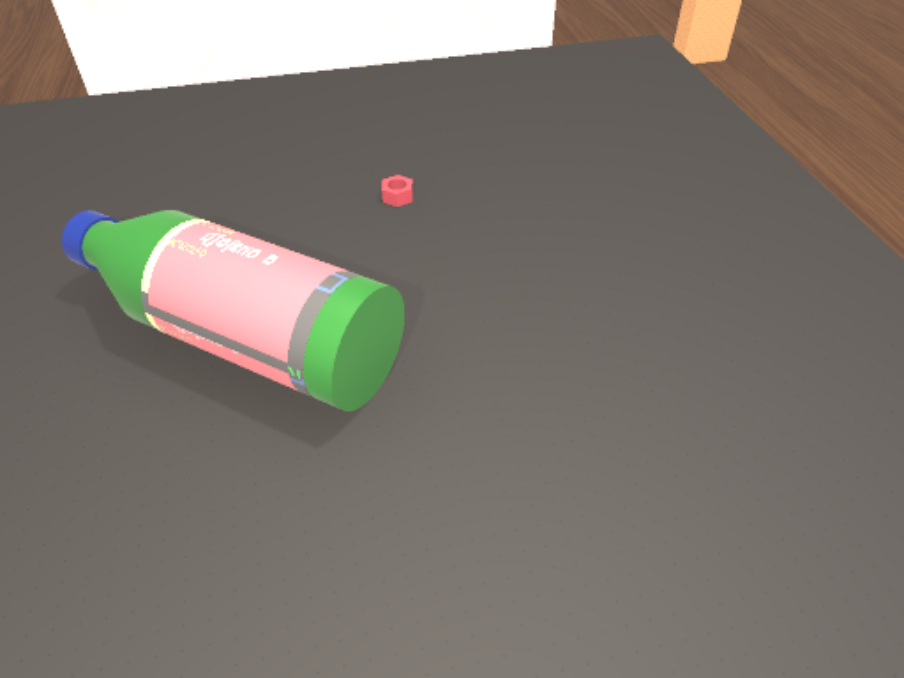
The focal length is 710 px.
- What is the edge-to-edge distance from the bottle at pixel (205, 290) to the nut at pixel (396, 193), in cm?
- Roughly 11.1 cm
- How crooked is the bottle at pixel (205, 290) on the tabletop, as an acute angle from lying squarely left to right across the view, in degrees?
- Roughly 28°
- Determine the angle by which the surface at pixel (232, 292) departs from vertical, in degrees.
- Roughly 54°
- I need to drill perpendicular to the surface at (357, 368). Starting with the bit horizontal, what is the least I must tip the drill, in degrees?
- Roughly 0°
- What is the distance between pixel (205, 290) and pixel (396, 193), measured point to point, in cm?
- Roughly 16.7 cm
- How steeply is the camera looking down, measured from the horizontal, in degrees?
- Roughly 45°
